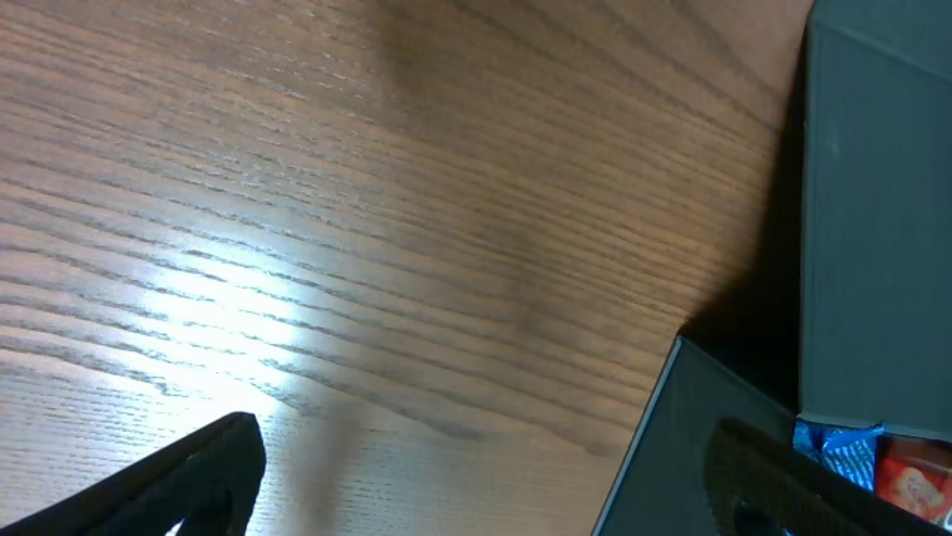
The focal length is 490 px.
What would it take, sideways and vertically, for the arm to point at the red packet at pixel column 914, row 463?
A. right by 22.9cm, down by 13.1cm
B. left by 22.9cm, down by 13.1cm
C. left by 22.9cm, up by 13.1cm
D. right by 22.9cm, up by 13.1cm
A
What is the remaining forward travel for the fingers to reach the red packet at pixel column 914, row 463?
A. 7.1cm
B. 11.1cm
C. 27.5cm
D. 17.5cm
B
